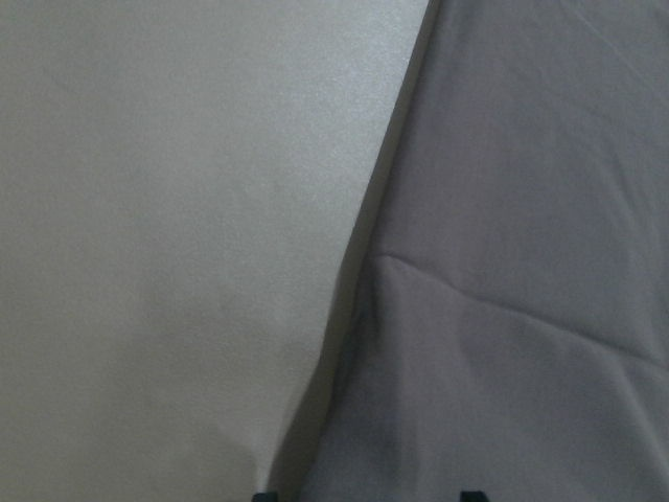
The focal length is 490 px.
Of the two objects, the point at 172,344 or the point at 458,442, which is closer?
the point at 172,344

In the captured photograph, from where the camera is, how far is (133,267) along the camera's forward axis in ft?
0.464

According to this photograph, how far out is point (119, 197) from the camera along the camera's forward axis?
142mm

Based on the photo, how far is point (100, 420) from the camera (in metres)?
0.134

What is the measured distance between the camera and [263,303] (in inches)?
6.30

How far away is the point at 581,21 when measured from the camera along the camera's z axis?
0.865 ft

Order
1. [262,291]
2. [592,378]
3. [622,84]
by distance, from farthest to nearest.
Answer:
[622,84] → [592,378] → [262,291]

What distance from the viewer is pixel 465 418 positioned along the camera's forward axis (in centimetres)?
19.6

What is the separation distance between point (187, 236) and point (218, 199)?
0.016 metres

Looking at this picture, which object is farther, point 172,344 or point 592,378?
point 592,378

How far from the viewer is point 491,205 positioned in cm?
21.5

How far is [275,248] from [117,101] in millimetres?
65

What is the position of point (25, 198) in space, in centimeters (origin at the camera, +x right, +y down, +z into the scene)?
(-8.3, -1.5, 13.0)

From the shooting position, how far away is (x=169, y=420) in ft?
0.467

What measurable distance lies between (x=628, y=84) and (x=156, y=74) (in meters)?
0.264

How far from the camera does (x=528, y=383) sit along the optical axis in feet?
0.708

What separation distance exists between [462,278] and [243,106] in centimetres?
11.0

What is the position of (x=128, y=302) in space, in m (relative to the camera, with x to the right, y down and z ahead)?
(-0.060, 0.014, 0.140)

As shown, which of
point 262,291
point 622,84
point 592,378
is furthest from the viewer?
point 622,84

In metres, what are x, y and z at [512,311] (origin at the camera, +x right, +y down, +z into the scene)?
(0.079, 0.025, 0.215)

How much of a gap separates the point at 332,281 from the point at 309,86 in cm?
7.1

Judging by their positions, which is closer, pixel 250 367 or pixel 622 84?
pixel 250 367

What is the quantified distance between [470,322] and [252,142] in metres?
0.114
